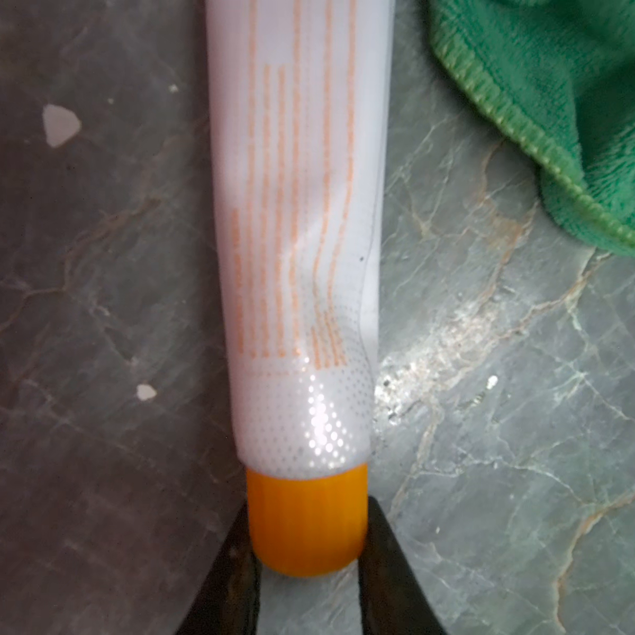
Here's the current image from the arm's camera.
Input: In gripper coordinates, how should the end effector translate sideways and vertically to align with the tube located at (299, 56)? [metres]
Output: Left: 0.002 metres; up: 0.099 metres.
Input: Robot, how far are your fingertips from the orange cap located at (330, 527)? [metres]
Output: About 0.025 metres.
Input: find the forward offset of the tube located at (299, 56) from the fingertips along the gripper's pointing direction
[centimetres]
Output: About 2.3 centimetres.
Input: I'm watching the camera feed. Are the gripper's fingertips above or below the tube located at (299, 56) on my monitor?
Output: Below.
